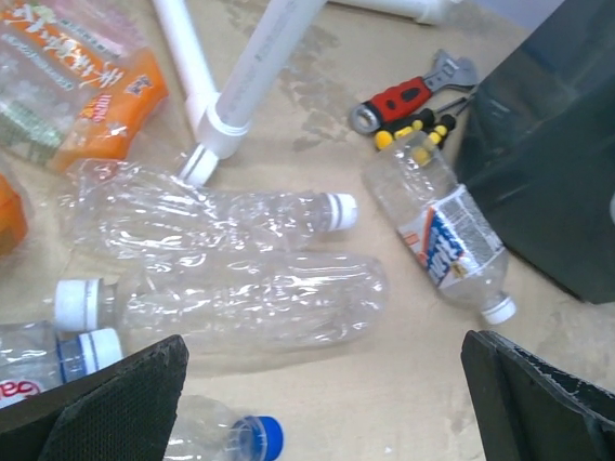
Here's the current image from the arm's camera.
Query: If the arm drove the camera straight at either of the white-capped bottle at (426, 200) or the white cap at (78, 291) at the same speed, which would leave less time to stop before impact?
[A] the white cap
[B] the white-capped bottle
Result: A
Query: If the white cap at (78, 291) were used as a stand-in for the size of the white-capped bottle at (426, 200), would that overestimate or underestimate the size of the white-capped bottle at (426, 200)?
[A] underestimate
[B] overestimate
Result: A
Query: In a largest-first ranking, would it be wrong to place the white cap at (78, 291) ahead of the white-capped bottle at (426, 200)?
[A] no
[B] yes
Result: B
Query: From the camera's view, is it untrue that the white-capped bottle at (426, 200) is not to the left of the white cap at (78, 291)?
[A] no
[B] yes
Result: A
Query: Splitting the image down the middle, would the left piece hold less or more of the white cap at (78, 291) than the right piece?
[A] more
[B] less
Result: A
